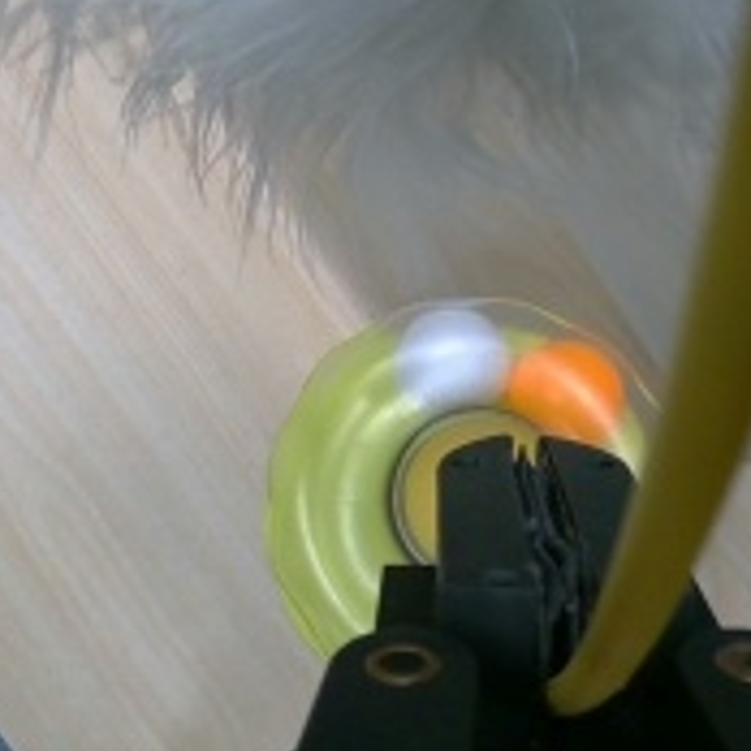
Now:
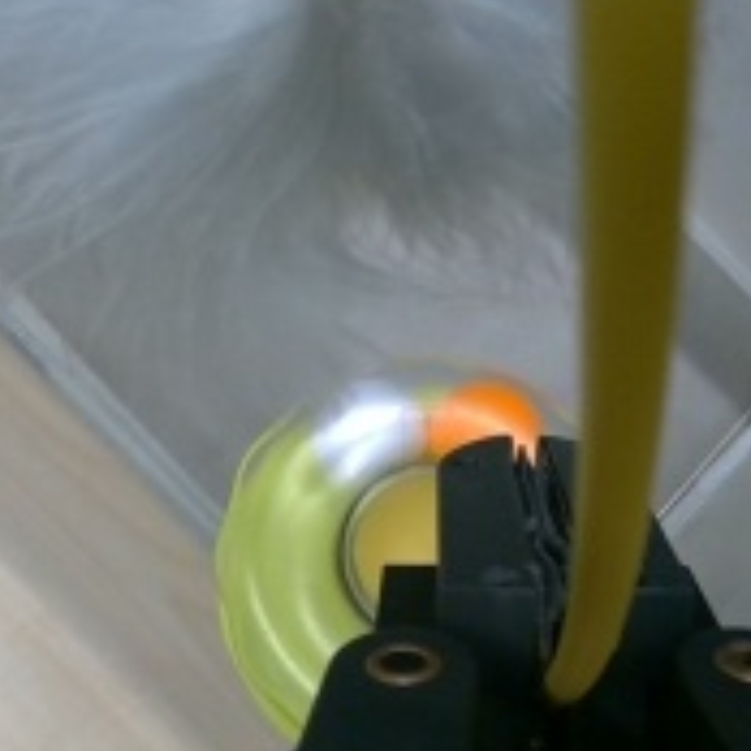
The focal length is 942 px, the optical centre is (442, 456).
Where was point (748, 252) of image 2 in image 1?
out of view
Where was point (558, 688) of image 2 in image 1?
on the gripper
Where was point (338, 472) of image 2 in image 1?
moved
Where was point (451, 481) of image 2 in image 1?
on the gripper
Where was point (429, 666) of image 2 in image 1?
on the gripper
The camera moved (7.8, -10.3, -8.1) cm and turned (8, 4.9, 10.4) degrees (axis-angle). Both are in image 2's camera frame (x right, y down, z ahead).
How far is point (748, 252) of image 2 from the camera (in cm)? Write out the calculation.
Match in image 1: out of view, so can't triangulate
Depth by eye ≈ 46.2 cm
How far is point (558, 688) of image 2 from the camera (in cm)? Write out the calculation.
Match in image 1: it moves with the camera, so can't triangulate
Depth by eye ≈ 8.1 cm
